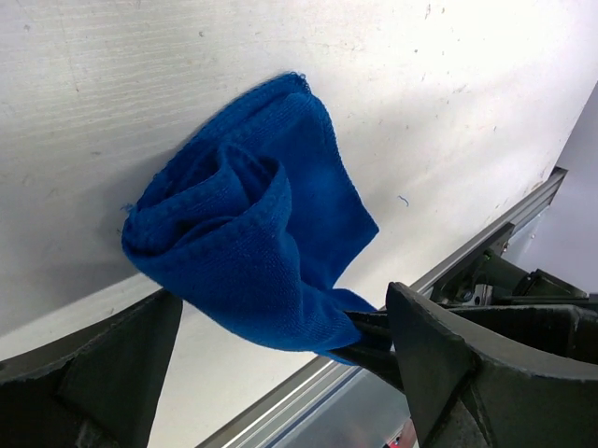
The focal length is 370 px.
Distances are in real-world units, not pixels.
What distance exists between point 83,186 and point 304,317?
0.093 meters

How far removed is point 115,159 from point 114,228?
2.8 centimetres

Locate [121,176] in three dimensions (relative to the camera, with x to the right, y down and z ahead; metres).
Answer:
(-0.067, -0.018, 0.132)

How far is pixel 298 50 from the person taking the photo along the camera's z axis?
0.155m

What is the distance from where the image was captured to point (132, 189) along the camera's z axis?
13.7cm

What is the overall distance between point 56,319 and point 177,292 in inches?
2.39

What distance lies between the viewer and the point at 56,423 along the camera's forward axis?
71 mm

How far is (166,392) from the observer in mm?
210

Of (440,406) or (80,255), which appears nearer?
(440,406)

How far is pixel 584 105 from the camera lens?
52.6 cm

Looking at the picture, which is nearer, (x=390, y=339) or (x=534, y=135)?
(x=390, y=339)

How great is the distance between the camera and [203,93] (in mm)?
137

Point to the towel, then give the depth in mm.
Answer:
[252, 215], 122 mm

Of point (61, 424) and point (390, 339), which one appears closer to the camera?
point (61, 424)

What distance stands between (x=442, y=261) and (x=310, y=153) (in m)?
0.320

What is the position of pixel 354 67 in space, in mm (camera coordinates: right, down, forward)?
(25, -80, 183)

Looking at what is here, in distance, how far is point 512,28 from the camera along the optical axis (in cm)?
27.1

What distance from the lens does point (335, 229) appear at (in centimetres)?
22.6
